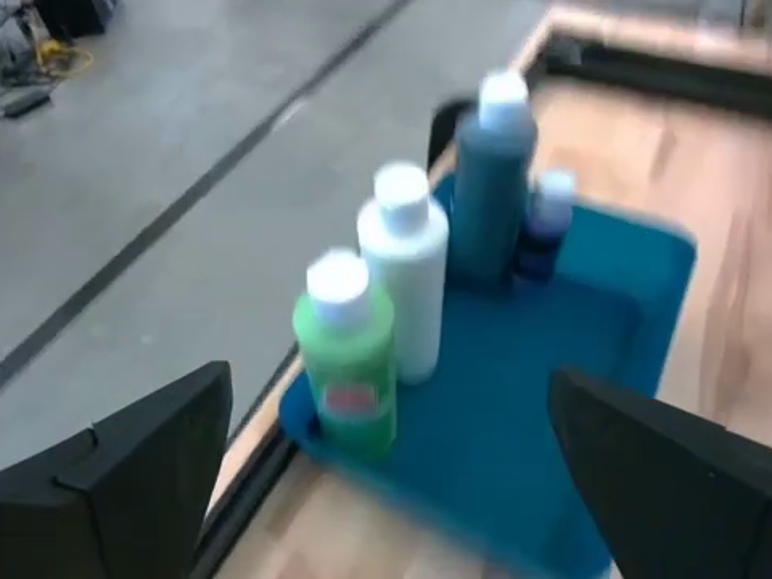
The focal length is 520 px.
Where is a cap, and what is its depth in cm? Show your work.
Position in the image: (336, 272)
Endpoints: (337, 248), (340, 328)
Size in the image = √((340 − 337)² + (328 − 248)²) = 80 px
True size ≈ 3.6 cm
Distance from the camera = focal length × true size / size in the image = 520 × 3.6 / 80 = 23.4 cm
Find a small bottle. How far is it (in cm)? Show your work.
Position in the image: (497, 129)
Endpoints: (455, 174), (527, 180)
Size in the image = √((527 − 455)² + (180 − 174)²) = 72 px
True size ≈ 4.6 cm
Distance from the camera = focal length × true size / size in the image = 520 × 4.6 / 72 = 33.2 cm
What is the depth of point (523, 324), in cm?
40.0
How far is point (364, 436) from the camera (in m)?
0.301
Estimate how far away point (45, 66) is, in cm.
243.5
